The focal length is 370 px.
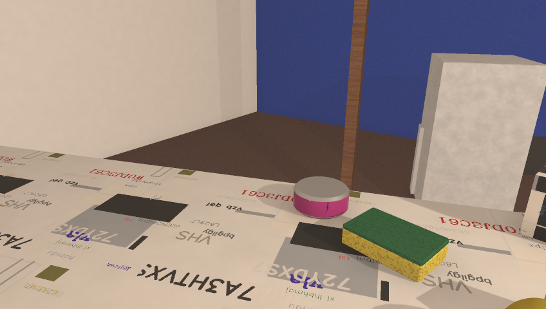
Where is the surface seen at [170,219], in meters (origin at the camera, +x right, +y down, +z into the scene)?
(-0.149, 0.095, 0.535)

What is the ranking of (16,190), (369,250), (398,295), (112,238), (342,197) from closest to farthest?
1. (398,295)
2. (369,250)
3. (112,238)
4. (342,197)
5. (16,190)

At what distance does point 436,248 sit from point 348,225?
0.104m

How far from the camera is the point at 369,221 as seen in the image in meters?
0.478

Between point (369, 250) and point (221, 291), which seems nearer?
point (221, 291)

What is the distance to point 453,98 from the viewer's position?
1898mm

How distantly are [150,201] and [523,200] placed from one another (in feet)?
8.621

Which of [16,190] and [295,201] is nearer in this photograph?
[295,201]

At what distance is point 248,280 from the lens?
0.411 m

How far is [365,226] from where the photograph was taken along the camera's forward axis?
1.529 feet

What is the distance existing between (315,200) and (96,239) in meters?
0.300

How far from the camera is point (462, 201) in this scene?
2.057 metres

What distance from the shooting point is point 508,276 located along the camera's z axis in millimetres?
421

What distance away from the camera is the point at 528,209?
0.491m

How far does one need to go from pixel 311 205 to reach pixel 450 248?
0.188 m

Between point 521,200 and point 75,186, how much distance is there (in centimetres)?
268.8

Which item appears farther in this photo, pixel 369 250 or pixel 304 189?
pixel 304 189

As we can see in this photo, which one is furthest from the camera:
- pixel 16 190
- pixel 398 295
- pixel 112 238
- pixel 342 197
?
pixel 16 190

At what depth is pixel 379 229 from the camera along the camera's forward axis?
0.461m

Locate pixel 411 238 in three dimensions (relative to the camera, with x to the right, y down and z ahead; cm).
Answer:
(16.7, 10.1, 44.2)

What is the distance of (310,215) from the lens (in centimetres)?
53.8

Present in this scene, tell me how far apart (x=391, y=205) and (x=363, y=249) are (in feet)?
0.502

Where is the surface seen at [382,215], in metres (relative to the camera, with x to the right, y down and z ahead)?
(0.147, 0.082, 0.494)
